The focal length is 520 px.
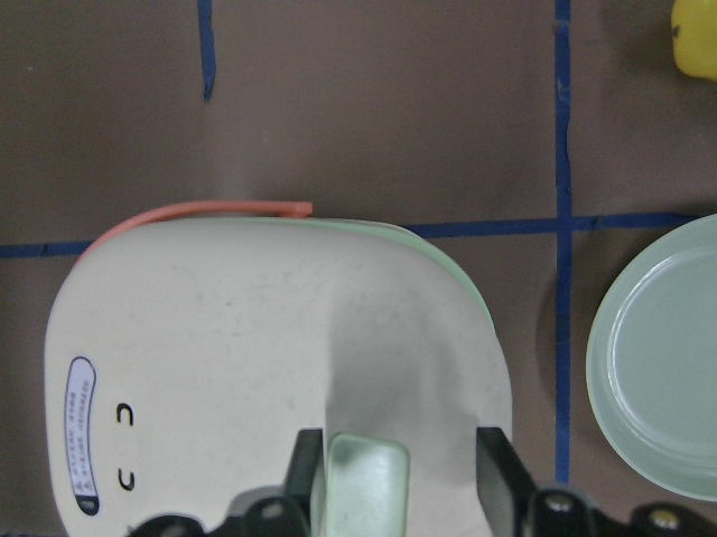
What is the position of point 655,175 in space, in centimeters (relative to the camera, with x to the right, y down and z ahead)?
(20.0, -6.2, 35.5)

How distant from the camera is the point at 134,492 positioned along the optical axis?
0.204m

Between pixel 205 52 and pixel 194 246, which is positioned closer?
pixel 194 246

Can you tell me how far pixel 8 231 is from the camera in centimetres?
38.8

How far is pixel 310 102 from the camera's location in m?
0.365

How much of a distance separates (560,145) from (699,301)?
0.471ft

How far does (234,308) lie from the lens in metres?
0.194

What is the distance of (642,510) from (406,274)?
0.109m

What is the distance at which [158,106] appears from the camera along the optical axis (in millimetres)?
371

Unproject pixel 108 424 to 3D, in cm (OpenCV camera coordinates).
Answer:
(-10.1, 6.3, 20.3)

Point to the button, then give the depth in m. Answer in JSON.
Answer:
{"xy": [365, 487], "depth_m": 0.162}

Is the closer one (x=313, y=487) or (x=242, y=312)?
(x=313, y=487)

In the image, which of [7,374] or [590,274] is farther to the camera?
[7,374]

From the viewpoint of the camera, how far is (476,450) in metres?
0.155

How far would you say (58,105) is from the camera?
0.375m

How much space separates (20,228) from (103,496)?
267 mm

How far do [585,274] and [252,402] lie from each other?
0.266 meters

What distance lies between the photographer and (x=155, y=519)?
0.342 ft
